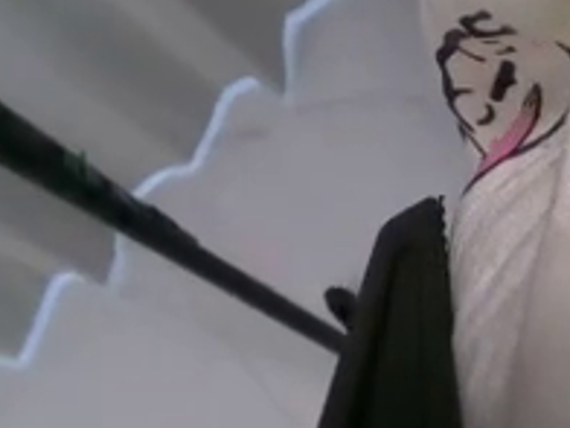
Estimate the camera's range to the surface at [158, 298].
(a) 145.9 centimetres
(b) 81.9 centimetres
(a)
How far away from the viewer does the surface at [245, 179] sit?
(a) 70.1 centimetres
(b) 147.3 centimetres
(b)
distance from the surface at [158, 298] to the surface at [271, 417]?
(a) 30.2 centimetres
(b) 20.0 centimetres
(a)
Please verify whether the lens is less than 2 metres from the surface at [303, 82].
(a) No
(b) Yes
(b)
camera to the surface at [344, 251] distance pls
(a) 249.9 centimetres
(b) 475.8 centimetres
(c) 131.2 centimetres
(c)
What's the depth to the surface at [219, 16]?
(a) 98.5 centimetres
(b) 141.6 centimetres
(b)
